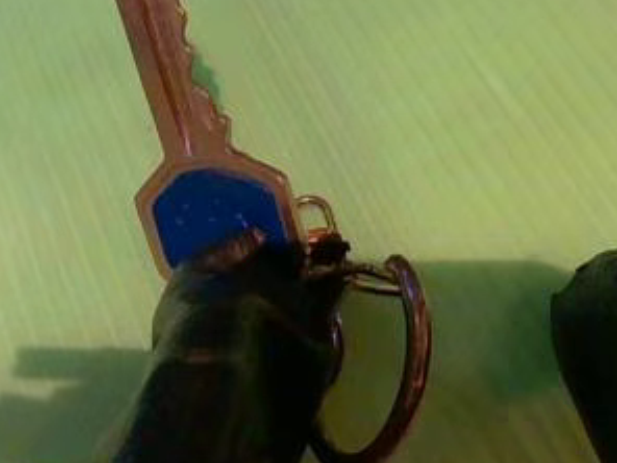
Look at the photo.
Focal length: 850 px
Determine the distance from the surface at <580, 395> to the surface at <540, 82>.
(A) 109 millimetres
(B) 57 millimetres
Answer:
B
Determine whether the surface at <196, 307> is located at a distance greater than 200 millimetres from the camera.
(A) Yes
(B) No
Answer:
B
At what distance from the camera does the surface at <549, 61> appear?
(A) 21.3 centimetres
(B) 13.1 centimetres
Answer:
B
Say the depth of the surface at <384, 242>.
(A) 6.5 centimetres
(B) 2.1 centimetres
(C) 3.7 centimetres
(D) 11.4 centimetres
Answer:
D
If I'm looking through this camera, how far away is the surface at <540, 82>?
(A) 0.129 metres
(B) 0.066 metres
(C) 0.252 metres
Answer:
A
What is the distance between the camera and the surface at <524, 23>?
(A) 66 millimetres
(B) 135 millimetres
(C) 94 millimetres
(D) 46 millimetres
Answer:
B
